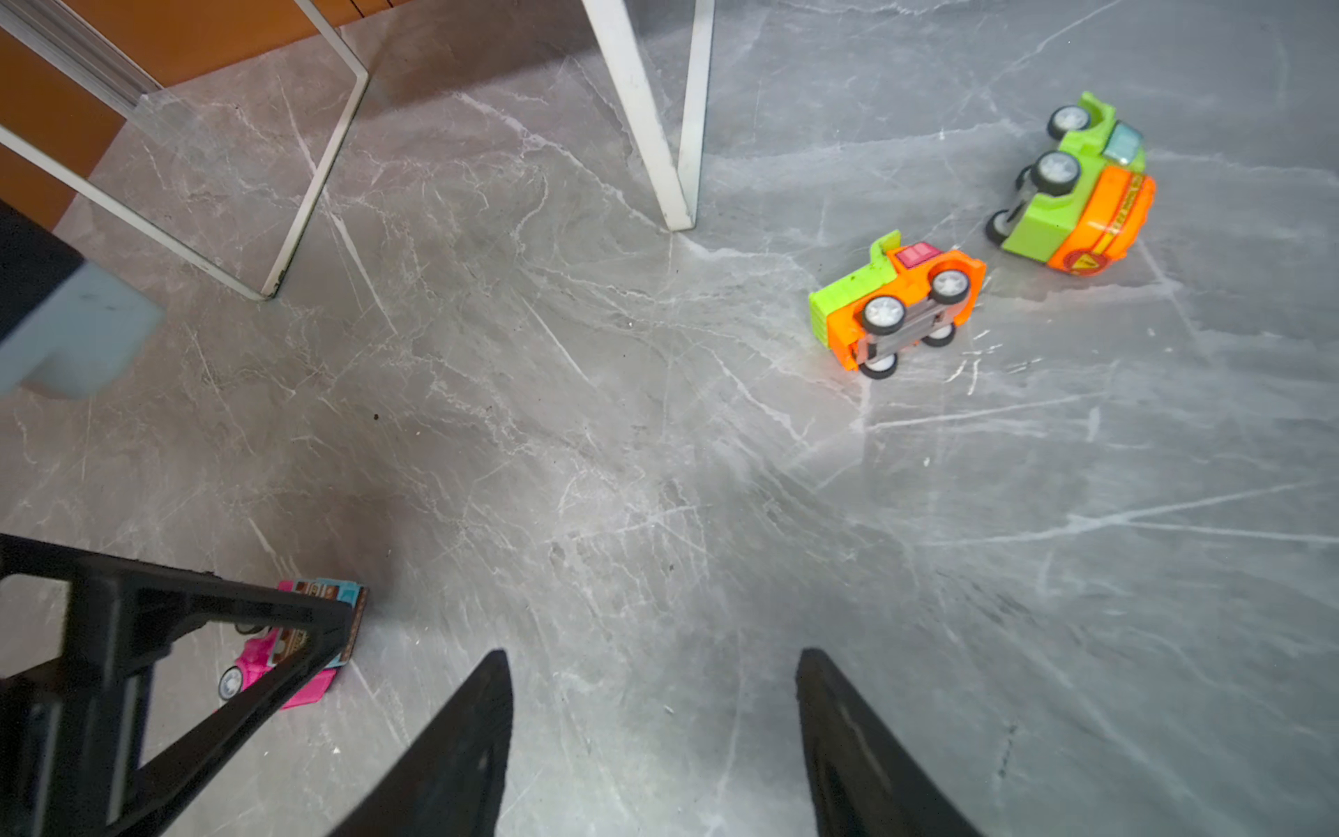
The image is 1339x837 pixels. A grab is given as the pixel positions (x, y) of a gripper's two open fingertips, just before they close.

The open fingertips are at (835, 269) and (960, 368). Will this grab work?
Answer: Yes

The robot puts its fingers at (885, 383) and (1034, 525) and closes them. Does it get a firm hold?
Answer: No

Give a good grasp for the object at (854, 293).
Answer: [[833, 270], [950, 373]]

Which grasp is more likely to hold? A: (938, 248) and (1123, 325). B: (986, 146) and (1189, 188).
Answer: B

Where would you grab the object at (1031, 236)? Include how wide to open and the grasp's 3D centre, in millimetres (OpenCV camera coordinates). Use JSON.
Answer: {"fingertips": [[981, 183], [1173, 240]], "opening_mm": 59, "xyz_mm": [148, -64, 167]}

